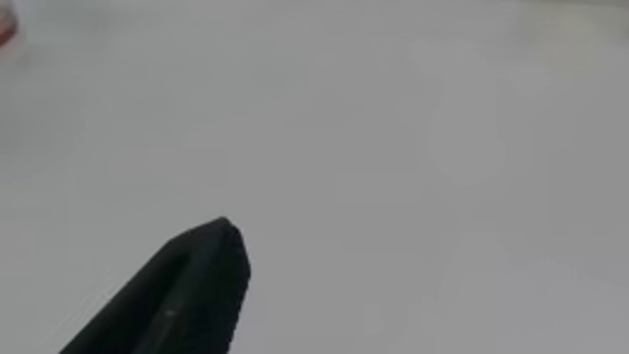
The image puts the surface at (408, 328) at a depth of 29.4 centimeters.
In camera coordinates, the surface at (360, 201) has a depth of 36.2 centimeters.
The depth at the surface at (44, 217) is 37.2 centimeters.
